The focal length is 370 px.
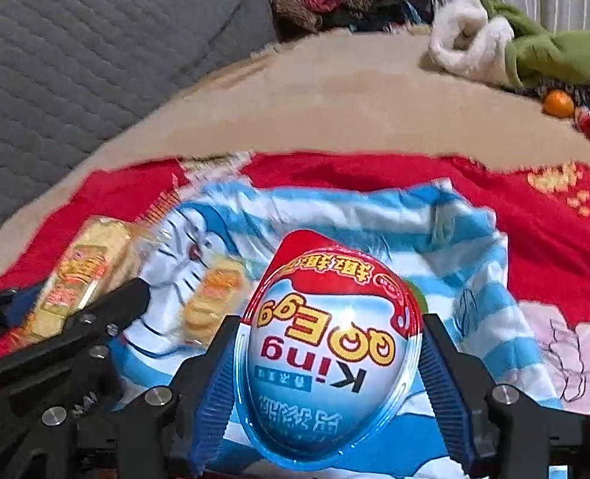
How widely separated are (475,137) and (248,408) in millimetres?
568

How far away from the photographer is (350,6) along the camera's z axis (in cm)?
144.4

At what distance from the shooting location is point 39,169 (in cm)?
63.8

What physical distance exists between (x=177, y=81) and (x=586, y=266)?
1.078m

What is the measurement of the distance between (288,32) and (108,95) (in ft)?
3.453

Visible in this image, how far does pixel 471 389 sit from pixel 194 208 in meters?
0.337

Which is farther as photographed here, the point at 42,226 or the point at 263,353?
the point at 42,226

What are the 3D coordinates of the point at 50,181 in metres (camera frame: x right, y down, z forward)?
(-0.525, -0.116, 0.663)

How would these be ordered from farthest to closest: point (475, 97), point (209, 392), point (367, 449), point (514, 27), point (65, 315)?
1. point (514, 27)
2. point (475, 97)
3. point (367, 449)
4. point (65, 315)
5. point (209, 392)

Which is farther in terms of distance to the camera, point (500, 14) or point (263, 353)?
point (500, 14)

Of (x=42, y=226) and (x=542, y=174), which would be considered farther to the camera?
(x=42, y=226)

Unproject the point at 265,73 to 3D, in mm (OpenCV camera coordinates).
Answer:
(-91, -458, 961)

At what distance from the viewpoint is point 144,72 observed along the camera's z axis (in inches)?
34.67

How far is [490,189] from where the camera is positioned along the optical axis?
0.366 metres

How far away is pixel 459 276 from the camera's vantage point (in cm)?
28.7

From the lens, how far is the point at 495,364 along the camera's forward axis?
0.205 meters

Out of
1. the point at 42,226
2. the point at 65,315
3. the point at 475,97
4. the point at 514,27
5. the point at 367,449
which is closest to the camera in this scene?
the point at 65,315

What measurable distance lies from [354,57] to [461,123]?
1.948 ft

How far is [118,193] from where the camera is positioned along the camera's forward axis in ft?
1.684

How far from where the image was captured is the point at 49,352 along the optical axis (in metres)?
0.105

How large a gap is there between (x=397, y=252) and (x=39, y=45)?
32.64 inches

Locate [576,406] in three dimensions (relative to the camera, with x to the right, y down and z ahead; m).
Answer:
(0.193, 0.121, 0.186)

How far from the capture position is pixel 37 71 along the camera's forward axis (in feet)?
1.963
